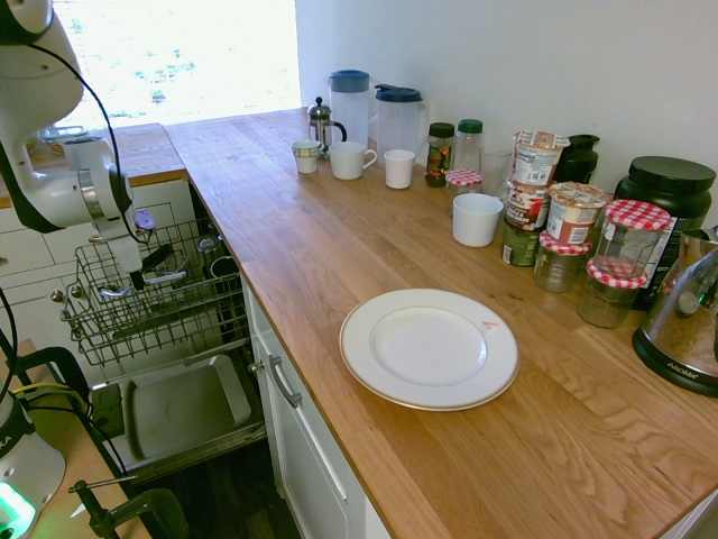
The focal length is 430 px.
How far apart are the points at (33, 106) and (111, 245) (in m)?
0.318
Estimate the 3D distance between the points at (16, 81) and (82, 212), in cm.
24.9
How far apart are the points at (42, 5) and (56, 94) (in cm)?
15.1
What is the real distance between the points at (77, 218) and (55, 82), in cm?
25.6
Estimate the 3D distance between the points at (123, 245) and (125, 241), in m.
0.007
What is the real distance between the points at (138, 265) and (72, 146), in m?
0.251
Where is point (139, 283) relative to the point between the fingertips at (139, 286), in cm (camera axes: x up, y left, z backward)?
0.8, -0.8, 1.5
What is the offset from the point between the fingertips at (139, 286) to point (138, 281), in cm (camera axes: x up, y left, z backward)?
1.4, -0.8, 2.1
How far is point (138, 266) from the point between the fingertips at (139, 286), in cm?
15.0
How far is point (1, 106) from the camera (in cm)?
59.8
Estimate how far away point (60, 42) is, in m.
0.592
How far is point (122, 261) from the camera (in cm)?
87.5
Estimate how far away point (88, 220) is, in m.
0.786
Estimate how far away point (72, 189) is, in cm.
75.2
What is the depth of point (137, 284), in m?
1.008
